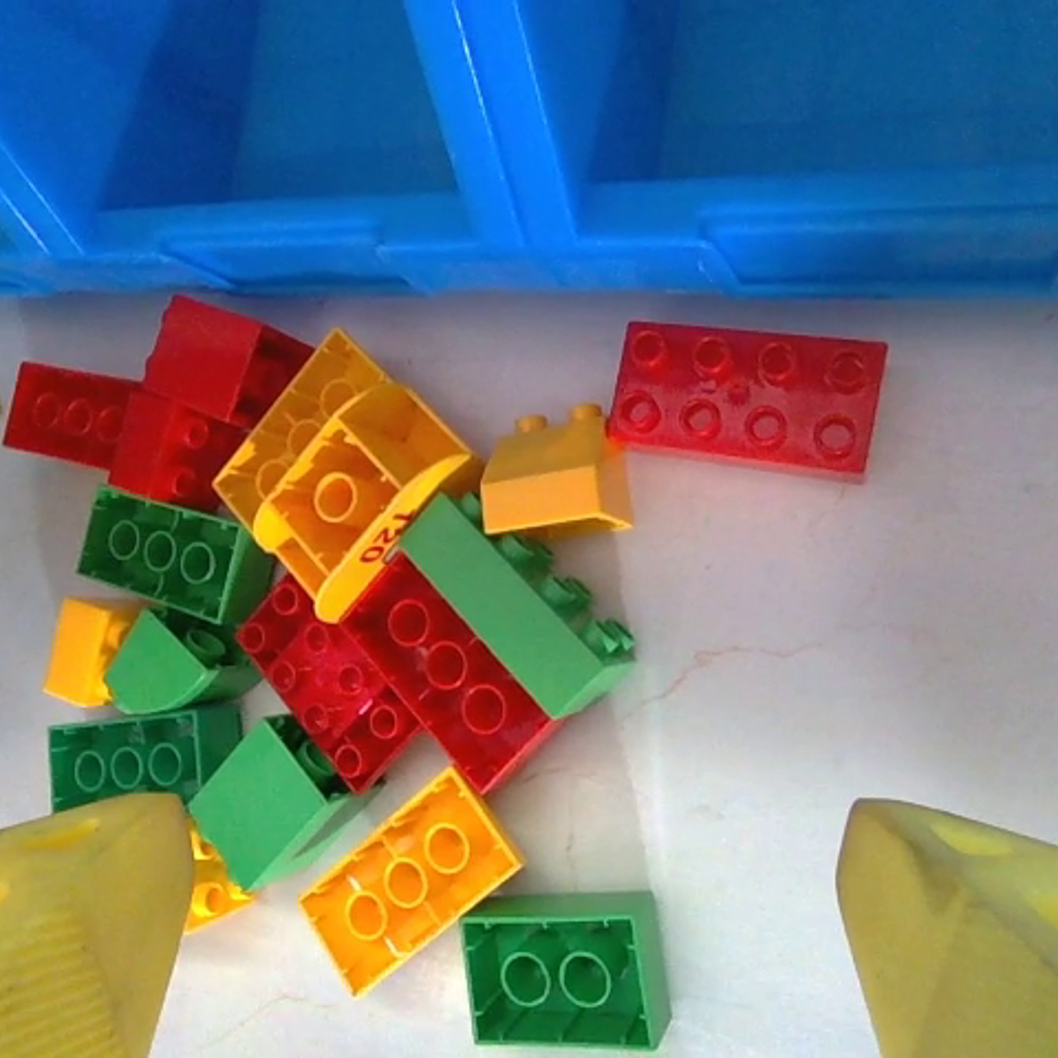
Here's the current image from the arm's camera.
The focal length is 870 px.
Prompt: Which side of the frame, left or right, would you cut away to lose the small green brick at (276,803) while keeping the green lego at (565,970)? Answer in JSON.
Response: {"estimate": "left"}

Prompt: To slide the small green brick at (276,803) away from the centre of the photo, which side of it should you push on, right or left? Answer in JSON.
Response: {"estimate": "right"}

